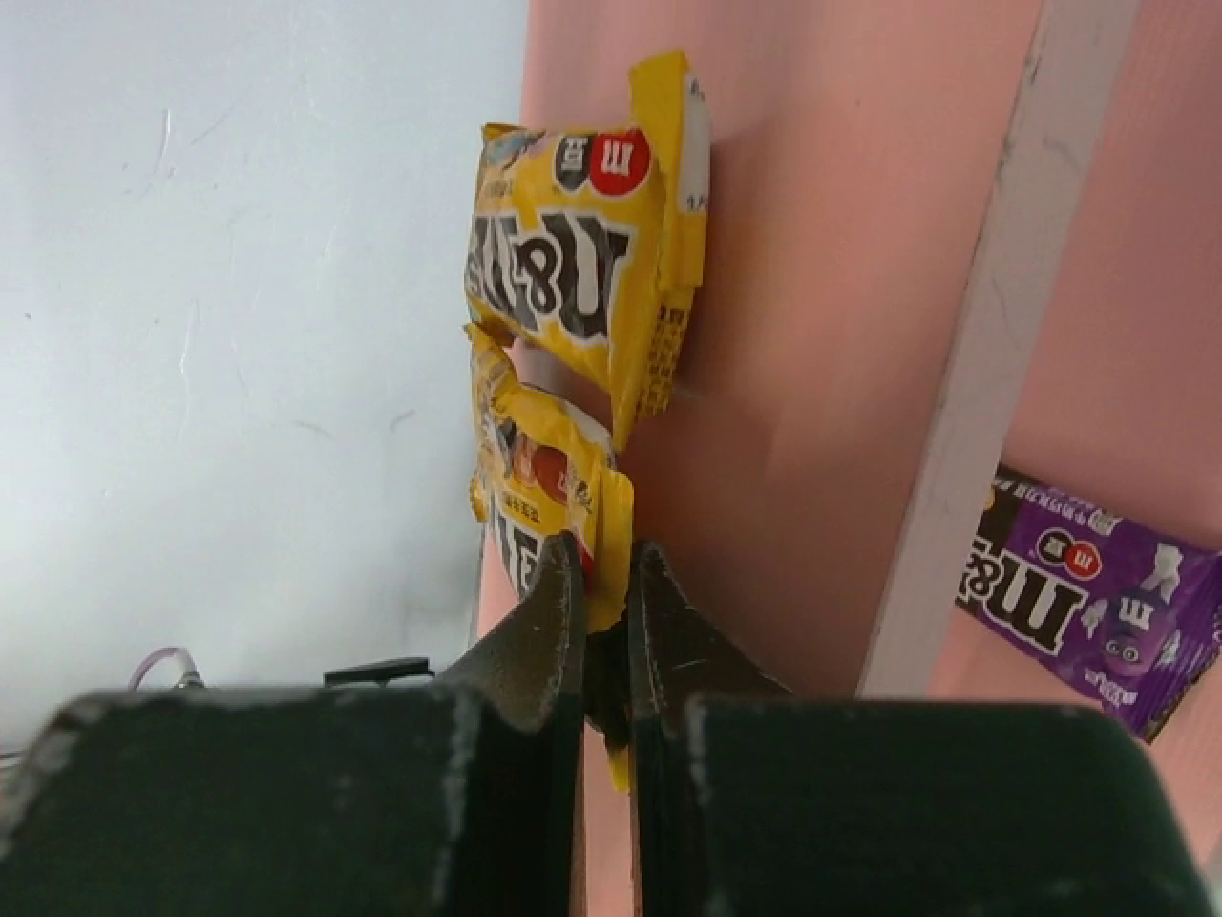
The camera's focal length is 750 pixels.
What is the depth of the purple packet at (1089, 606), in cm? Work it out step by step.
Actual span ≈ 5.4 cm
Edge pixels: (1061, 677), (1125, 517)
Span in pixels = √((1125 − 1061)² + (677 − 517)²) = 172 px
Depth = focal length × actual span / span in pixels = 750 × 5.4 / 172 = 23.5 cm
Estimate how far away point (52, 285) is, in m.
0.64
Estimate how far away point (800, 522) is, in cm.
11.6
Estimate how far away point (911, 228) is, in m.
0.10
